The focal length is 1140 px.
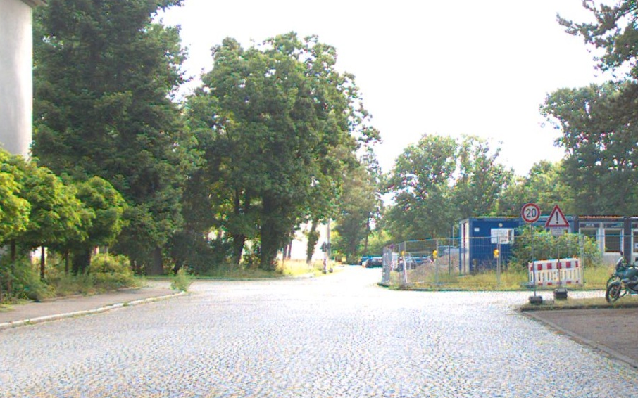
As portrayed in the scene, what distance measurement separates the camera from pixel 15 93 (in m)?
49.3

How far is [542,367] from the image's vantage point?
16.2 metres

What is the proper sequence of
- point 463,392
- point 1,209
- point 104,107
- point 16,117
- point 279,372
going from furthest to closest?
point 16,117 > point 104,107 > point 1,209 > point 279,372 > point 463,392

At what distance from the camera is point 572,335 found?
76.2ft

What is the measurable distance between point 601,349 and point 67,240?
78.0 feet

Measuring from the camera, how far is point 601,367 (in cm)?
1614

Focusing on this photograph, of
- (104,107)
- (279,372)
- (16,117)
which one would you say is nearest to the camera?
(279,372)

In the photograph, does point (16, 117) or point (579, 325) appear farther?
point (16, 117)

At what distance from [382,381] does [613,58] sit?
2236cm

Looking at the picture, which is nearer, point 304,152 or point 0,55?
point 0,55

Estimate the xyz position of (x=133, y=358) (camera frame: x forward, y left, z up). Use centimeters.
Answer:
(1699, 268, -222)

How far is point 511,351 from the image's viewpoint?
18.9 metres

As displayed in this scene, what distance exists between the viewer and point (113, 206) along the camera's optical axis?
1702 inches

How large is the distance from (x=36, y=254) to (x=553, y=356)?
3030 centimetres

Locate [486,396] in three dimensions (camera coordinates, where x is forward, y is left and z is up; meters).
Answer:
(12.51, -1.86, -2.10)

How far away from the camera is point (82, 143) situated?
4667 cm

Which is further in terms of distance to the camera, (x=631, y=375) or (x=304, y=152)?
(x=304, y=152)

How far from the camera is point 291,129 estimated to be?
79.8 m

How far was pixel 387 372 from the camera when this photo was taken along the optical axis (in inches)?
604

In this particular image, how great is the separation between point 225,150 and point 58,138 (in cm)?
3552

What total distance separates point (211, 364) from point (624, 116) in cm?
2537

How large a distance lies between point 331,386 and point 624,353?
705 centimetres

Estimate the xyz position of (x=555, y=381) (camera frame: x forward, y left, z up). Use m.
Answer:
(14.35, -3.03, -2.24)
